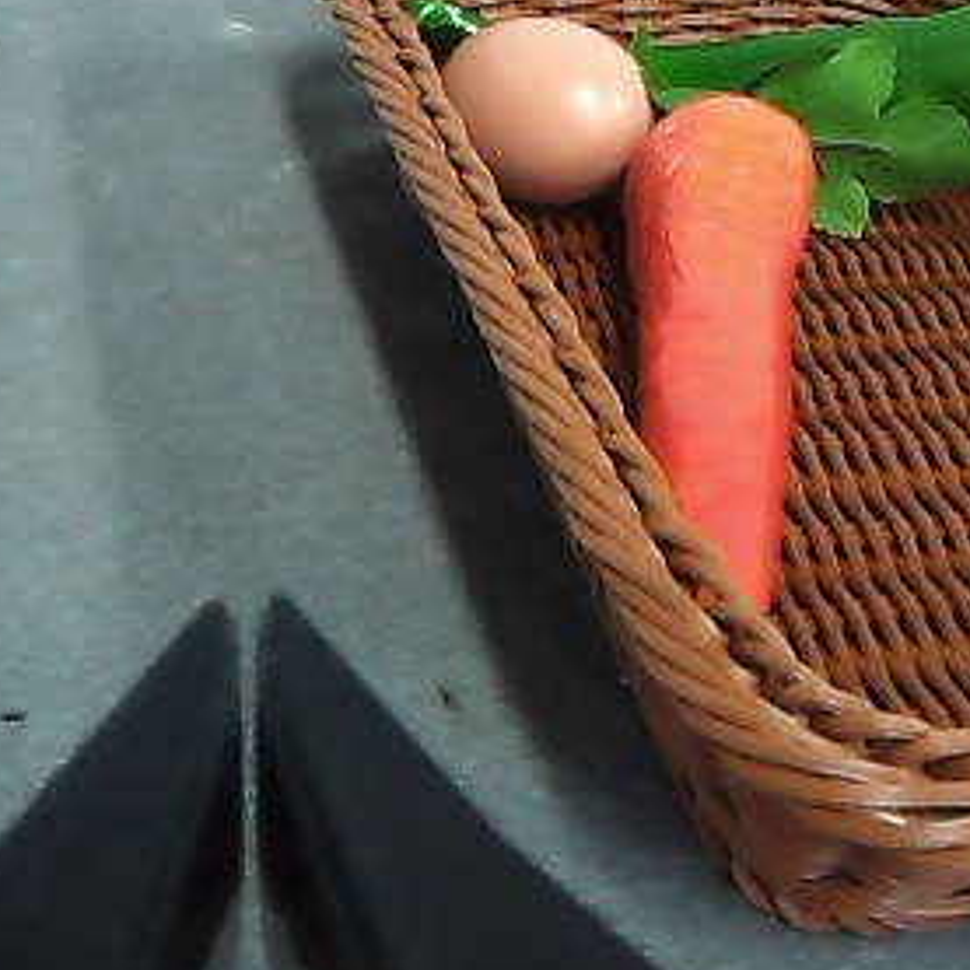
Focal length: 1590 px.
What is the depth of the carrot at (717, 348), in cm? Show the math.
True size ≈ 2.8 cm
Endpoints: (638, 341), (788, 355)
Apparent size = √((788 − 638)² + (355 − 341)²) = 151 px
Distance from the camera = focal length × true size ÷ apparent size = 1590 × 2.8 ÷ 151 = 29.5 cm
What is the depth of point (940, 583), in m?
0.284
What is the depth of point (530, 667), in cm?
27.6
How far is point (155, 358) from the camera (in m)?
0.344
